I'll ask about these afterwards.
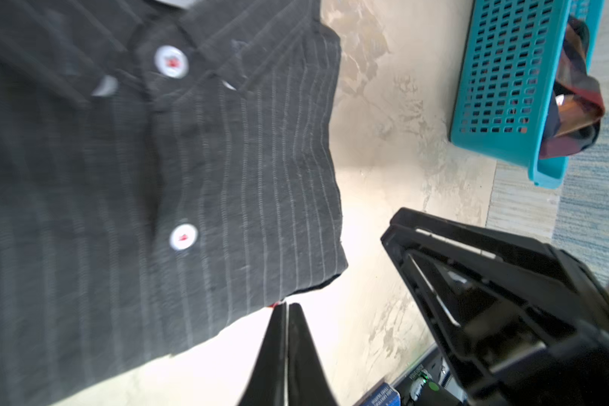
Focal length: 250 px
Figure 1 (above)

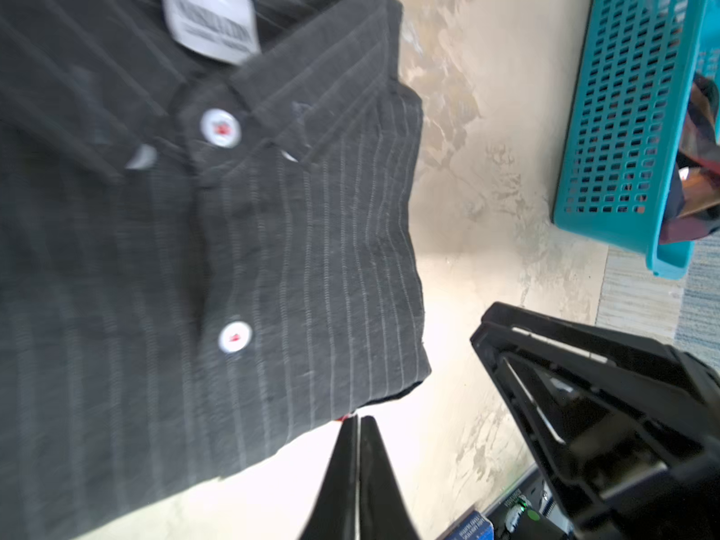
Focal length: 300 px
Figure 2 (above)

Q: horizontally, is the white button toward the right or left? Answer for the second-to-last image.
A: left
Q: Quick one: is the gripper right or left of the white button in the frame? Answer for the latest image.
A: right
